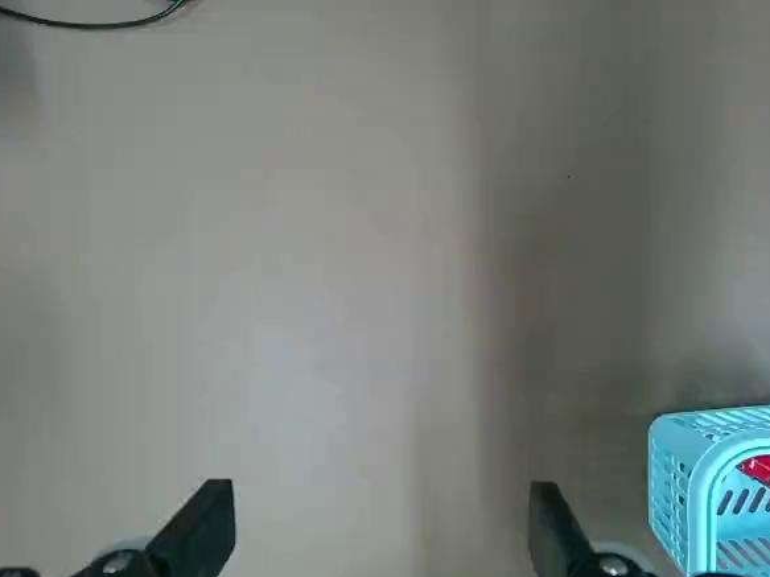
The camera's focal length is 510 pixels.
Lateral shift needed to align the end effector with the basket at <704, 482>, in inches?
11.0 to the right
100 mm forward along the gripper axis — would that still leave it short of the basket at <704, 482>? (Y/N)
Y
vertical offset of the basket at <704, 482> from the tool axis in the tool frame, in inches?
5.5 down
